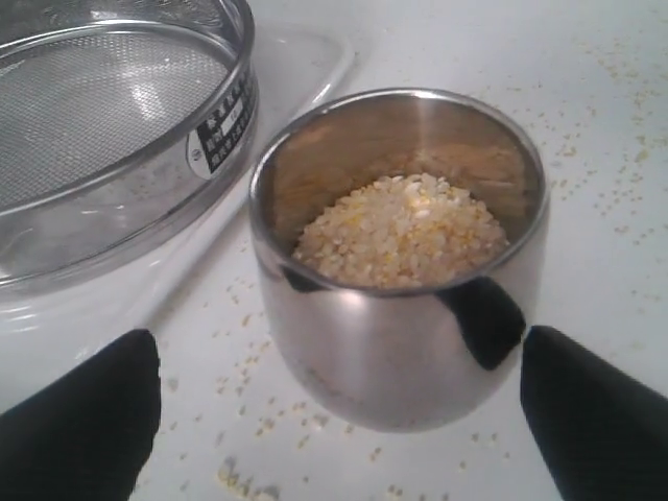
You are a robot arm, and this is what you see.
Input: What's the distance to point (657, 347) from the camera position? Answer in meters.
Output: 0.162 m
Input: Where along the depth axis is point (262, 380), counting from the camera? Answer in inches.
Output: 6.6 in
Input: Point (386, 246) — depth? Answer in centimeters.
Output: 14.4 cm
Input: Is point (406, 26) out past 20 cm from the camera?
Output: Yes
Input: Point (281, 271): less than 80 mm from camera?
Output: No
